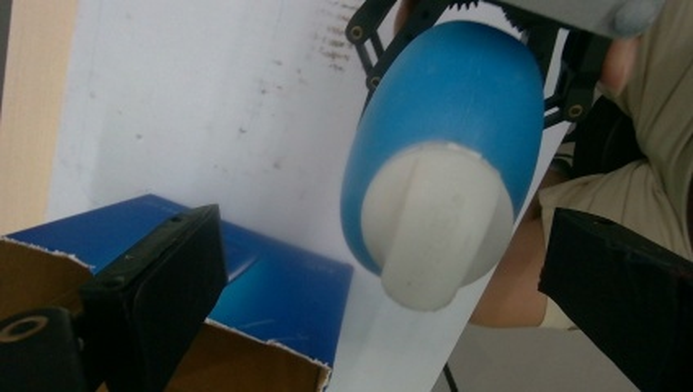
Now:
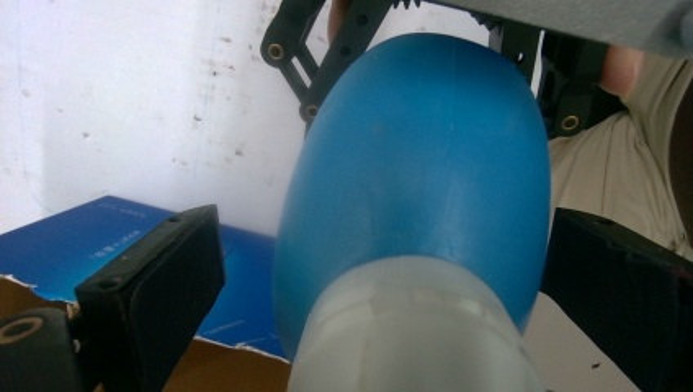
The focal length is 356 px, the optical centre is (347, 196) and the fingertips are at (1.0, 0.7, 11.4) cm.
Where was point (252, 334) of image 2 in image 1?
[281, 332]
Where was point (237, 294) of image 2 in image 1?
[267, 296]
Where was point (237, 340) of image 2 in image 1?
[268, 336]
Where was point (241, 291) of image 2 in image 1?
[270, 293]
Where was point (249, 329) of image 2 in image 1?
[278, 327]
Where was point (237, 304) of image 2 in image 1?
[267, 304]
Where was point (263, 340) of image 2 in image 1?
[292, 339]
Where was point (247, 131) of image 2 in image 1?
[286, 146]
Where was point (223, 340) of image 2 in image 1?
[256, 335]
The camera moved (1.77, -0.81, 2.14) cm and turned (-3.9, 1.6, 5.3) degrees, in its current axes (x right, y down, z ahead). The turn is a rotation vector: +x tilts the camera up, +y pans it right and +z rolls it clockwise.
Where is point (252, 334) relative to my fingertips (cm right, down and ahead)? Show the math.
In image 1: (281, 332)
Lens distortion: small
With the camera's turn undone = (281, 332) rotated by (3.9, -1.6, -5.3) degrees = (284, 311)
Shift in x = 284 − 252 = 32 px
Pixels from centre = 284 − 347 = -63 px
Depth = (focal length × move right − pixels from centre × move ahead) / shift = (356 × 1.77 − (-63) × 2.14) / 32 = (630.12 − (-134.82)) / 32 = 764.94 / 32 = 23.9 cm
Right of the camera = (x − centre x) × depth / focal length = (252 − 347) × 23.9 / 356 = -6.4 cm
Down from the camera = (y − centre y) × depth / focal length = (334 − 196) × 23.9 / 356 = 9.3 cm
From the fingertips = (right, down, depth) − fingertips = (-6.4, 9.3, 23.9) − (1.0, 0.7, 11.4) = (-7.4, 8.6, 12.5) cm
Would the fingertips close on that exact spot? no
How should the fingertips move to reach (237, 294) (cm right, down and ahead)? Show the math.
In image 1: (267, 296)
Lens distortion: small
With the camera's turn undone = (267, 296) rotated by (3.9, -1.6, -5.3) degrees = (266, 278)
Shift in x = 266 − 237 = 29 px
Pixels from centre = 266 − 347 = -81 px
Depth = (focal length × move right − pixels from centre × move ahead) / shift = (356 × 1.77 − (-81) × 2.14) / 29 = (630.12 − (-173.34)) / 29 = 803.46 / 29 = 27.7 cm
Right of the camera = (x − centre x) × depth / focal length = (237 − 347) × 27.7 / 356 = -8.6 cm
Down from the camera = (y − centre y) × depth / focal length = (294 − 196) × 27.7 / 356 = 7.6 cm
From the fingertips = (right, down, depth) − fingertips = (-8.6, 7.6, 27.7) − (1.0, 0.7, 11.4) = (-9.6, 6.9, 16.3) cm
Would the fingertips close on that exact spot? no
